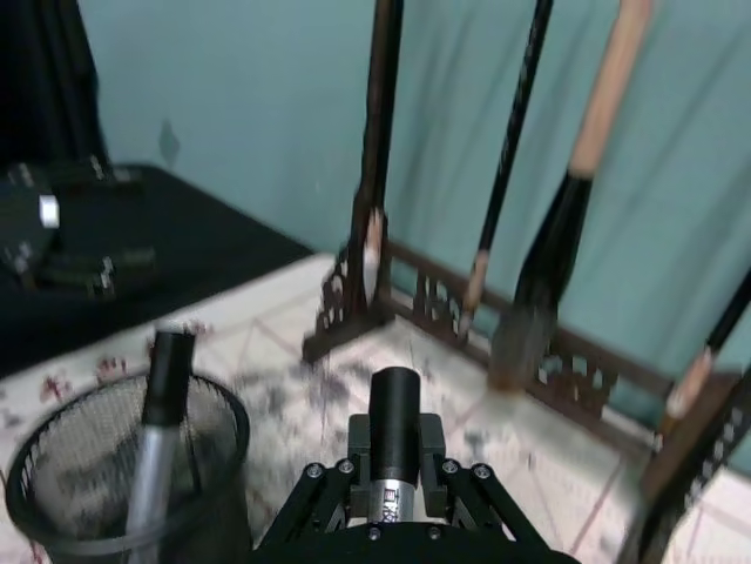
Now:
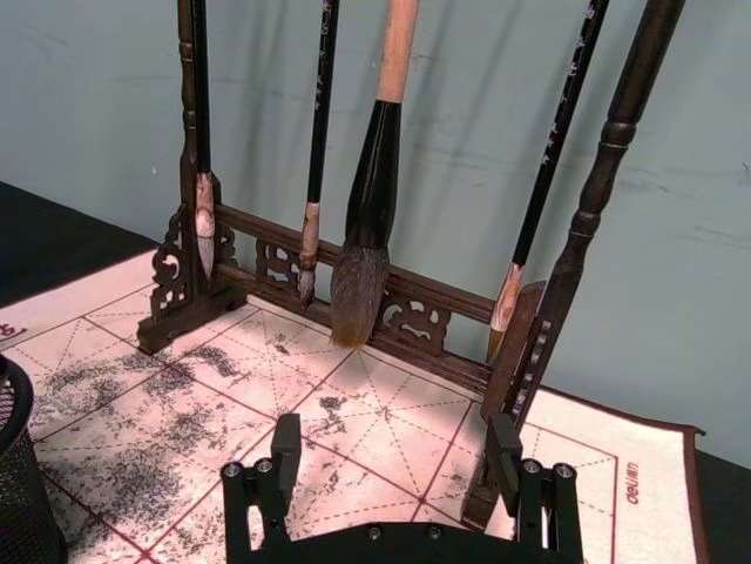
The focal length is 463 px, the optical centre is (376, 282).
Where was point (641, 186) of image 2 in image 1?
out of view
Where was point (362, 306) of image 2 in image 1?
[525, 360]
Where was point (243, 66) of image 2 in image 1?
[413, 96]
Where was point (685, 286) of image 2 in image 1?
out of view
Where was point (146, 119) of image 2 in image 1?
[317, 140]
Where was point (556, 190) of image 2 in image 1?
out of view
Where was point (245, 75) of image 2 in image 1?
[414, 105]
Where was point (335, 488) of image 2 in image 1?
hidden
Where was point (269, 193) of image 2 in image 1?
[424, 216]
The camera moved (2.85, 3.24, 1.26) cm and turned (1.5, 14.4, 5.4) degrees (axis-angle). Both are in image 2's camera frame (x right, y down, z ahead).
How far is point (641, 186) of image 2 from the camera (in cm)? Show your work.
In image 1: out of view, so can't triangulate
Estimated depth ≈ 29.0 cm
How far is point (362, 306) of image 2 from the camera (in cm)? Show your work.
In image 1: (525, 360)
Lens distortion: small
With the camera's turn undone = (525, 360) rotated by (-1.5, -14.4, -5.4) degrees = (411, 360)
Parallax in y = 360 - 306 = 54 px
Pixels from centre = 360 - 282 = 78 px
Depth = (focal length · move down - pixels from centre · move ahead) / parallax = (463 · 3.24 - 78 · 1.26) / 54 = (1500.12 - 98.28) / 54 = 1401.84 / 54 = 26.0 cm
